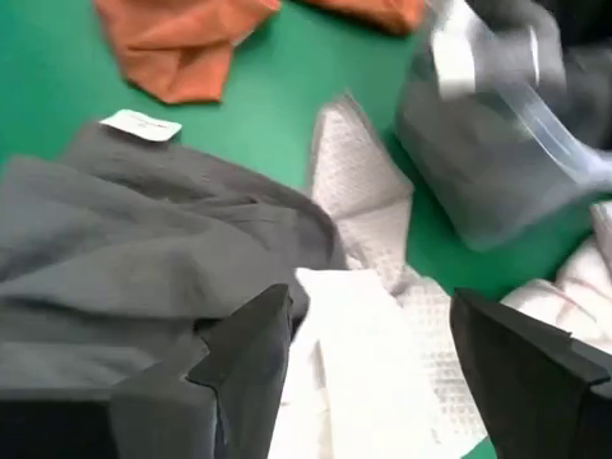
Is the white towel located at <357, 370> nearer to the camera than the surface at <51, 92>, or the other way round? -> The white towel located at <357, 370> is nearer.
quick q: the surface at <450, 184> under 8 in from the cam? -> No
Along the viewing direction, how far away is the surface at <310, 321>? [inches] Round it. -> Estimated at 10 in.
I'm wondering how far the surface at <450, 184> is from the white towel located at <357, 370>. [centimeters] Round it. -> Approximately 15 cm.
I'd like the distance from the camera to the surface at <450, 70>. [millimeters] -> Maybe 203 mm.
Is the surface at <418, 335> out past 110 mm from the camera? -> Yes
